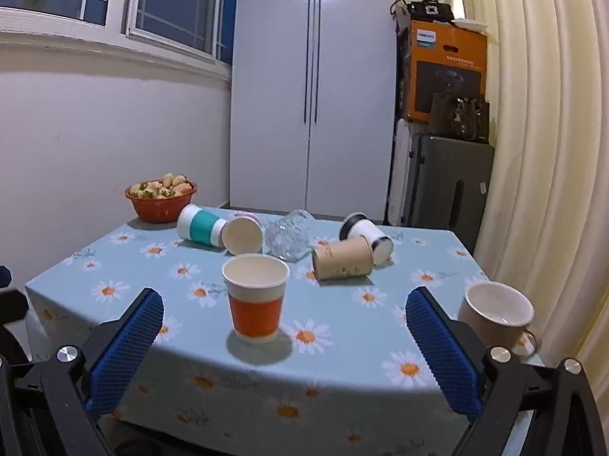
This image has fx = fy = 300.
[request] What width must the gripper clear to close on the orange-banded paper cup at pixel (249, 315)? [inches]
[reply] approx. 2.3 inches
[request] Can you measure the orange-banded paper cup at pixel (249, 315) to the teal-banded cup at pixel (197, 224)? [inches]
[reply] approx. 11.6 inches
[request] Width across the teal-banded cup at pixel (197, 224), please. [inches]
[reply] approx. 2.5 inches
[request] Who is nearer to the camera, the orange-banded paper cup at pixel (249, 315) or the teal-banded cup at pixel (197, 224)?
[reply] the orange-banded paper cup
